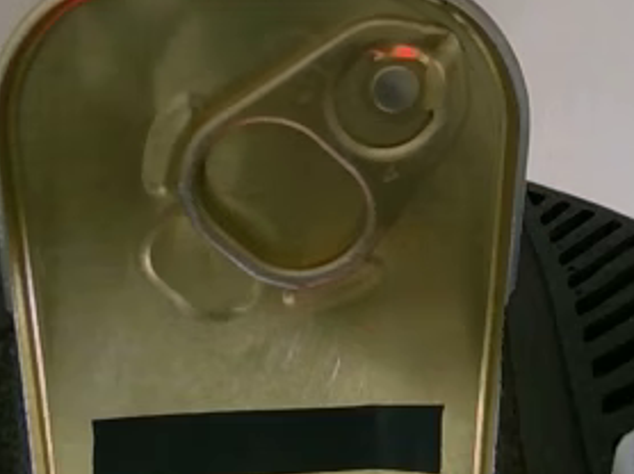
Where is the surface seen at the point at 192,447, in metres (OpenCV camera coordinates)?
(-0.014, 0.024, 0.106)

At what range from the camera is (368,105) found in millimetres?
95

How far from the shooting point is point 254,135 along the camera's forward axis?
9.5 centimetres

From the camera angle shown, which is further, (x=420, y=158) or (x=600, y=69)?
(x=600, y=69)

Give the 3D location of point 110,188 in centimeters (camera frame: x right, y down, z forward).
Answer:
(-2.2, -0.5, 9.5)

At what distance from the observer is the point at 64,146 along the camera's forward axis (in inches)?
3.67

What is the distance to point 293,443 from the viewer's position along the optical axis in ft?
0.35

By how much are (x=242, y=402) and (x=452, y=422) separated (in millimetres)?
25

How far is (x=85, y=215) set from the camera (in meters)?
0.10

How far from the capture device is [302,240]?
99mm

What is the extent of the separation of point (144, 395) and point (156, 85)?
0.04 metres

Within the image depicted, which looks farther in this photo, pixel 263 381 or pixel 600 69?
pixel 600 69

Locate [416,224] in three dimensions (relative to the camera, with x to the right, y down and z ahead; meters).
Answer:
(0.011, -0.002, 0.099)

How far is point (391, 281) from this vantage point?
10.1 centimetres

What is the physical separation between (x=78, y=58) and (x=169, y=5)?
1.1 centimetres

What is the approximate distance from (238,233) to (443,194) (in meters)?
0.02

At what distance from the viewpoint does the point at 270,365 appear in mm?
104

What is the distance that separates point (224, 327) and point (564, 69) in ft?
0.50

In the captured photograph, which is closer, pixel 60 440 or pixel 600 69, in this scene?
pixel 60 440

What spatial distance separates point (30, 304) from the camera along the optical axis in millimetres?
99
